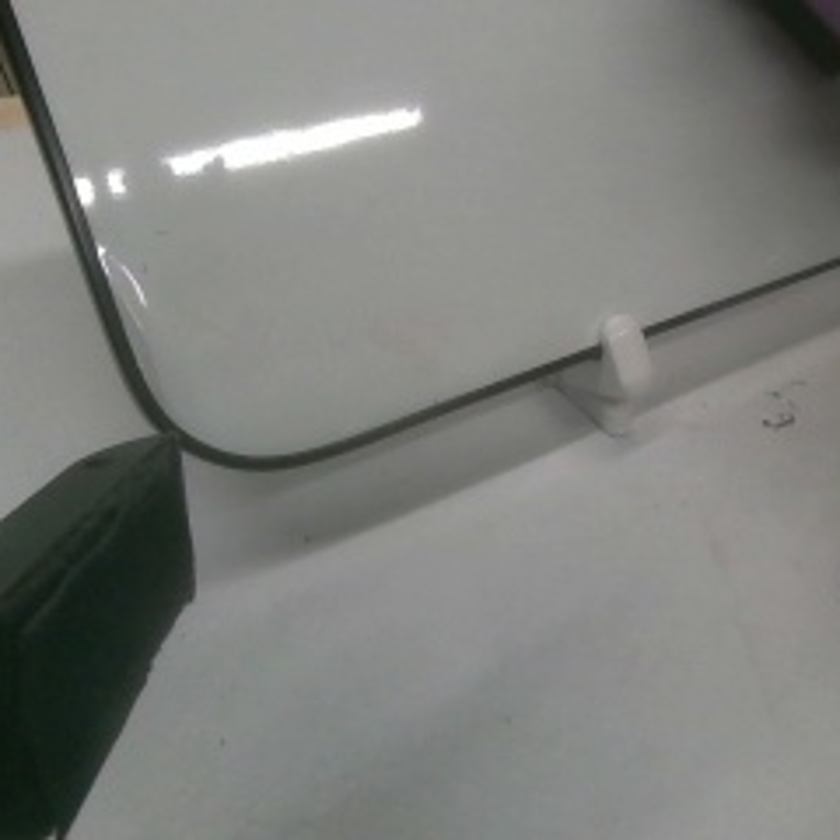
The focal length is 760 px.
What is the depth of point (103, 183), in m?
0.15
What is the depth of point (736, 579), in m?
0.19
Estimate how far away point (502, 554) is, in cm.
19.1
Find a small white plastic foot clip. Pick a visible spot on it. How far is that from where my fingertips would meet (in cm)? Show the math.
Where the fingertips would meet: pixel (506, 470), depth ≈ 11.4 cm
Small white plastic foot clip: pixel (607, 383), depth ≈ 21.3 cm
Ahead = object depth - fingertip depth = 21.3 - 11.4 = 9.9 cm
Right of the fingertips ≈ 3.7 cm
Down from the fingertips ≈ -1.8 cm
Total distance = √(ahead² + right² + down²) = √(9.9² + 3.7² + (-1.8)²) = 10.7 cm
